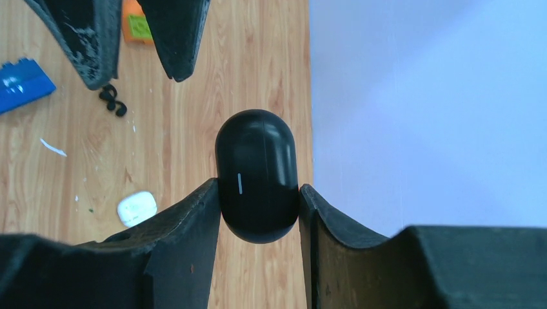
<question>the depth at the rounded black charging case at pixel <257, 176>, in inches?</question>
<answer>5.0 in</answer>
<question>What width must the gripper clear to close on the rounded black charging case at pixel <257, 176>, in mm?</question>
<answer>38 mm</answer>
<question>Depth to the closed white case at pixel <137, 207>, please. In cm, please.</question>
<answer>40.4 cm</answer>
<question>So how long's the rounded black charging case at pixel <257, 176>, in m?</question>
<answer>0.065 m</answer>
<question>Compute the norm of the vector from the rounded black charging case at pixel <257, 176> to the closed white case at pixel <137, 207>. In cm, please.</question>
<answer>34.2 cm</answer>
